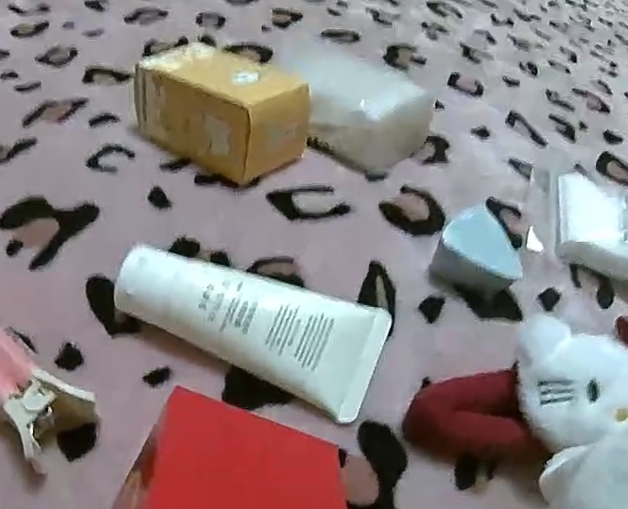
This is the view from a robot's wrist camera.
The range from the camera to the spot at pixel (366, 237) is 0.276 m.
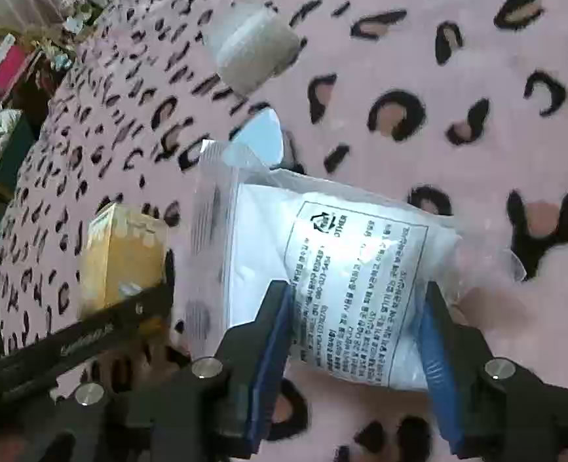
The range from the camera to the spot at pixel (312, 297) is 0.115 m.
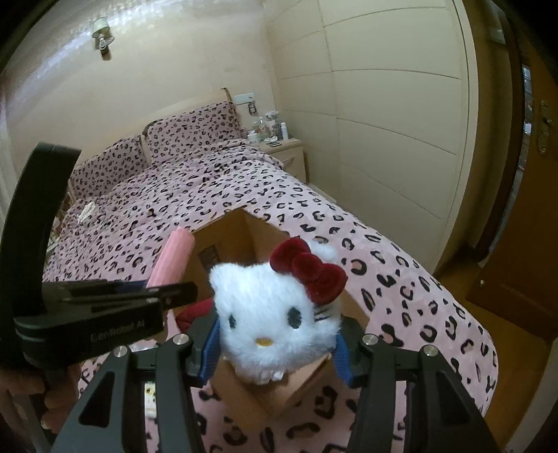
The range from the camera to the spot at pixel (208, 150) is 1.303 m.
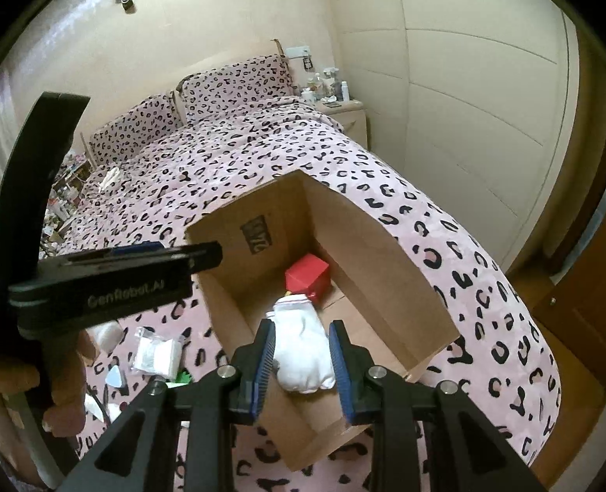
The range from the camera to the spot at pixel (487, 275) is 0.313 m.
